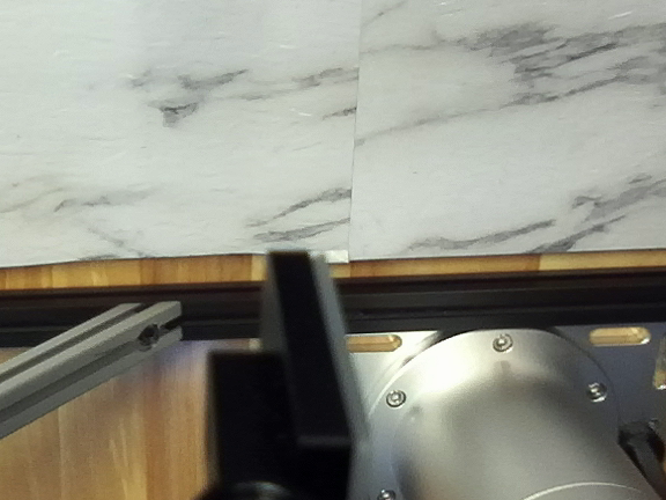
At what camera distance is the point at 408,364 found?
0.577m

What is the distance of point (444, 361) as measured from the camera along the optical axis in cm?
57.0

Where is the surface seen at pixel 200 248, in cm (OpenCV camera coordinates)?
(-6.0, -0.1, 54.2)

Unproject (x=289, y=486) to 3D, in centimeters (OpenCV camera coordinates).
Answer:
(-0.4, 2.1, 10.7)

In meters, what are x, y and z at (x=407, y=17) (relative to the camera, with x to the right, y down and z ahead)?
(0.029, -0.096, 0.520)

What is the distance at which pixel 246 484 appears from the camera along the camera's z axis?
0.107 meters

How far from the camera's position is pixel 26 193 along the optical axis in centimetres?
51.4

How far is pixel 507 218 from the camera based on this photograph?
56.6cm

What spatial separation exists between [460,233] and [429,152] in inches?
1.68

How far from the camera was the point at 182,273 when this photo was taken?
54.5 centimetres

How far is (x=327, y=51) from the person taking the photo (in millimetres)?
518

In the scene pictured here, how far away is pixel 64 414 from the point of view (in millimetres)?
567

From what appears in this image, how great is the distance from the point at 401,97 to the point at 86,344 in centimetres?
17.1

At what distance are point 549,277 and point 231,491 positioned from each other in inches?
19.25

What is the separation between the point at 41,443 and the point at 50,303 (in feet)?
0.268

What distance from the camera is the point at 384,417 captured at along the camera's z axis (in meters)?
0.585
